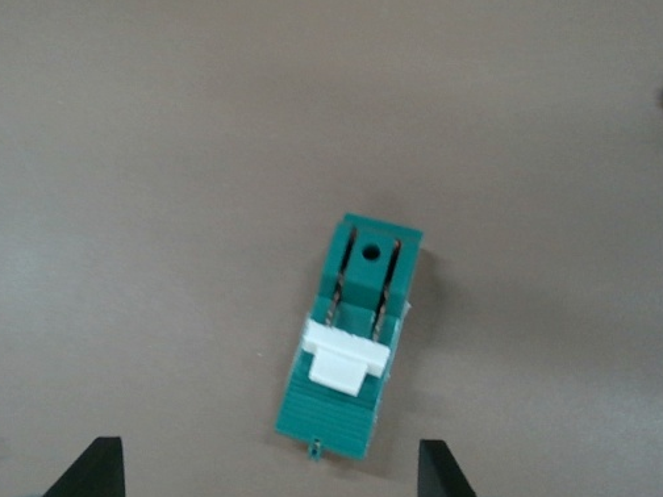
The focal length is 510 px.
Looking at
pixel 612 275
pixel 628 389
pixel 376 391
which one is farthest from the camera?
pixel 612 275

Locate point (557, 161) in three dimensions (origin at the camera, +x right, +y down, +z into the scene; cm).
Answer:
(13.4, -5.2, 31.4)

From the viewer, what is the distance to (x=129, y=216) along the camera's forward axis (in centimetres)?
30.7

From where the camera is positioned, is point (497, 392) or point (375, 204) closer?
point (497, 392)

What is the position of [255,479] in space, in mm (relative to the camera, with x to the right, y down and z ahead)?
(-38, 115, 245)

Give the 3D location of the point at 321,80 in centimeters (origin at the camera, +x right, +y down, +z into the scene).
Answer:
(-0.7, -11.0, 34.3)

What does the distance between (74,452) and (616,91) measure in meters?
0.381

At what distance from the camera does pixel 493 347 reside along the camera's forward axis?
0.885ft

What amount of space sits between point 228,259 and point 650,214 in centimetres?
24.1

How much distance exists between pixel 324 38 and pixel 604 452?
0.300 meters

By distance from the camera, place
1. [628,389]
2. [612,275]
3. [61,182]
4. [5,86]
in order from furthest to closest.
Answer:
[5,86]
[61,182]
[612,275]
[628,389]

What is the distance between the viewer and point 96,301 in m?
0.285

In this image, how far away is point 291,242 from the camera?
297 millimetres

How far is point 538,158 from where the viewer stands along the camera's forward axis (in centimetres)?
31.5

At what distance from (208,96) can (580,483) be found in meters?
0.309

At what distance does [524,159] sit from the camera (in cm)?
31.5

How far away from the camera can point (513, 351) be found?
0.269 metres

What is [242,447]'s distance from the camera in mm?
252

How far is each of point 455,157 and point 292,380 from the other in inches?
6.70

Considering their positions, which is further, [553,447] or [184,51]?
[184,51]

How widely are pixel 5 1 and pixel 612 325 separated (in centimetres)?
47.0

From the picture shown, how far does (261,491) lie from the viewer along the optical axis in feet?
0.799
